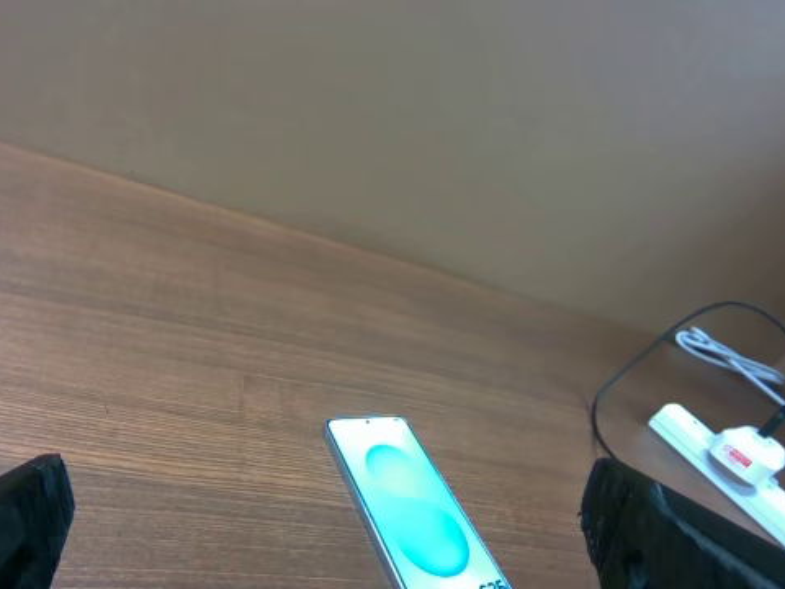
Work out where to send the fingers, relative to themselves, to reach the phone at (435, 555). A rough figure will do. -> right 0.06 m, down 0.20 m and forward 0.14 m
